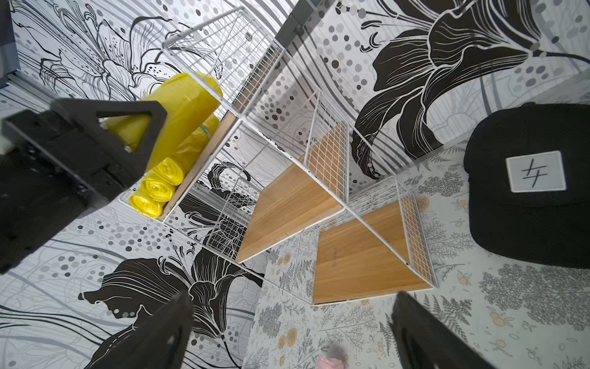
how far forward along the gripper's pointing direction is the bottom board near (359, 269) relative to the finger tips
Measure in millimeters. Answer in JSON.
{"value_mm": 279}
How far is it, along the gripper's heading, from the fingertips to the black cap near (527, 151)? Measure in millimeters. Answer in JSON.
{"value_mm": 211}
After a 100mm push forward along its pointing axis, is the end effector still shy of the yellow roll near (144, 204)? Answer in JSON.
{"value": true}
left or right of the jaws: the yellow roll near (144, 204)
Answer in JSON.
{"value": "left"}
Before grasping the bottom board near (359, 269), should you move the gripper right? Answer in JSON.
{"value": true}
